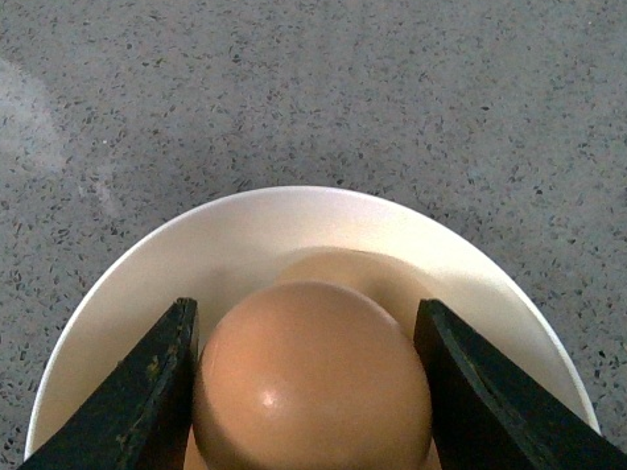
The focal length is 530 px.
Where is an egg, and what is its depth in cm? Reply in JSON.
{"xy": [312, 396], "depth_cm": 7.6}
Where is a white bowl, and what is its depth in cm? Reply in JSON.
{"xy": [223, 250], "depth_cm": 14.0}
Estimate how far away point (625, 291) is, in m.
0.17
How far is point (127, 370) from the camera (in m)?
0.08
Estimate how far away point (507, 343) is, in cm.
12.2
